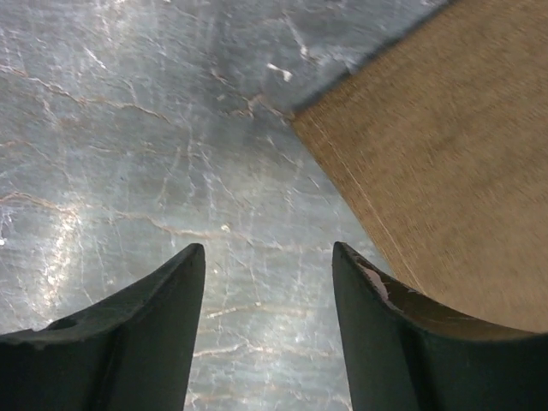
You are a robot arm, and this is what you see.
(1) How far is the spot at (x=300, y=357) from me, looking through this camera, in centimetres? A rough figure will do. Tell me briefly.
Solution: From the lens, the spot at (x=300, y=357) is about 24 cm away.
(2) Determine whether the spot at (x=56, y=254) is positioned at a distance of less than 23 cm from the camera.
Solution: yes
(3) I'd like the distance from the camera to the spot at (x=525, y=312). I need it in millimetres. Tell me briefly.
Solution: From the viewpoint of this photo, the spot at (x=525, y=312) is 221 mm away.
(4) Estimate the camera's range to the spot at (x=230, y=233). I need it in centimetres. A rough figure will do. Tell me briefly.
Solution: Seen from the camera, the spot at (x=230, y=233) lies at a depth of 17 cm.
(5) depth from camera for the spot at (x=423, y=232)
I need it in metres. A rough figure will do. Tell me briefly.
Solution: The spot at (x=423, y=232) appears at a camera distance of 0.18 m.
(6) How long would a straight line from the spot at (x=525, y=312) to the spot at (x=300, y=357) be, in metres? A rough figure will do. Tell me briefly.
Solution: Taking depth into account, the spot at (x=525, y=312) and the spot at (x=300, y=357) are 0.14 m apart.
